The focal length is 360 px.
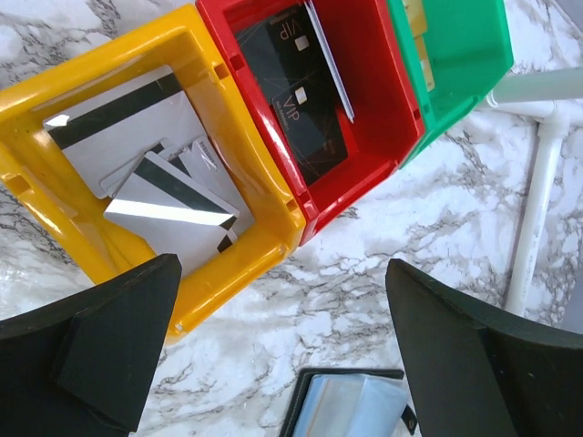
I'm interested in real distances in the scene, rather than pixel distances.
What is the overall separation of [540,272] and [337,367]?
41.2 cm

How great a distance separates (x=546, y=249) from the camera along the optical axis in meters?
0.574

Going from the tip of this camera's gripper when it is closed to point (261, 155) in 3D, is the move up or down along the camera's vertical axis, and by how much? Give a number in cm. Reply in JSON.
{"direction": "up", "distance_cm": 5.9}

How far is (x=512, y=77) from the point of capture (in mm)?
335

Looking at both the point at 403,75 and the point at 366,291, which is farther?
the point at 366,291

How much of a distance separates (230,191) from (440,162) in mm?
255

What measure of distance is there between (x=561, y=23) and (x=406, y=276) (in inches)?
21.54

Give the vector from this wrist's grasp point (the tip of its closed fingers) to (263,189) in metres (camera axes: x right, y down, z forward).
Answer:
(-0.013, -0.040, 0.084)

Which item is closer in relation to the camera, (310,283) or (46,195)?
(46,195)

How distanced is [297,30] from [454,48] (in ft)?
0.541

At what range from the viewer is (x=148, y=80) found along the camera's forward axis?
23.0 centimetres

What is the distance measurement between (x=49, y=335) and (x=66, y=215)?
0.392 feet

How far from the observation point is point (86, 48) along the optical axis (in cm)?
22.1

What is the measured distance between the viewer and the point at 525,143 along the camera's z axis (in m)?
0.484

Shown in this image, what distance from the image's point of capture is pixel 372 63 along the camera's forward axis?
0.260 meters

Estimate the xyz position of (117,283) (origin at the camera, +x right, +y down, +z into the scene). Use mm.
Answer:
(-53, 18, 108)

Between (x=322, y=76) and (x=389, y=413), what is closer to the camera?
(x=322, y=76)

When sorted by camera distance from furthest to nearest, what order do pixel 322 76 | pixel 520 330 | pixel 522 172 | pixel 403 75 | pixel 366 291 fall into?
pixel 522 172, pixel 366 291, pixel 322 76, pixel 403 75, pixel 520 330

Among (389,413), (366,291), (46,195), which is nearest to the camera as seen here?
(46,195)

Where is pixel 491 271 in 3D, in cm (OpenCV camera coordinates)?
(28.2, 7.0, 50.5)

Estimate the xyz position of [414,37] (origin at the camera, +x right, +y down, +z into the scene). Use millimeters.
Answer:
(119, -182, 348)

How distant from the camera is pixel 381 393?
1.366 ft

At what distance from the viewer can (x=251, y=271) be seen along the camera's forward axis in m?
0.264

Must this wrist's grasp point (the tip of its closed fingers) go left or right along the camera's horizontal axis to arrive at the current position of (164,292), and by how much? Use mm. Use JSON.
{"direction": "left", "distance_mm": 42}

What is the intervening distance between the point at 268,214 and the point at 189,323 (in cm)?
9.5

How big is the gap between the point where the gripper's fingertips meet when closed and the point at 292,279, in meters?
0.191

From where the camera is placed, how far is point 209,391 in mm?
318
